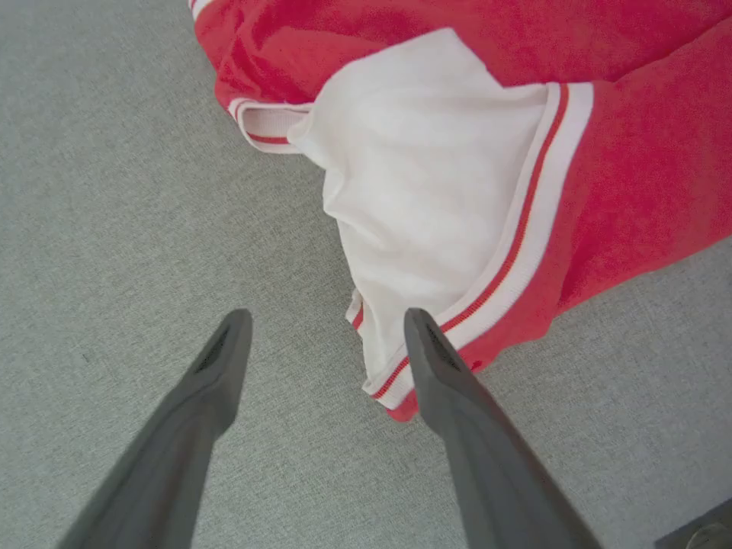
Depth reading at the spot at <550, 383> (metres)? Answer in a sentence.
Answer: The spot at <550, 383> sits about 0.191 metres away.
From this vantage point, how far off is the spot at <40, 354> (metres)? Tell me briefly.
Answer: Approximately 0.196 metres.
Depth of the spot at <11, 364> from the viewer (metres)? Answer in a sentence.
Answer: It's about 0.197 metres away.
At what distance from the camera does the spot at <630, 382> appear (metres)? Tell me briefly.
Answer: Maybe 0.190 metres.
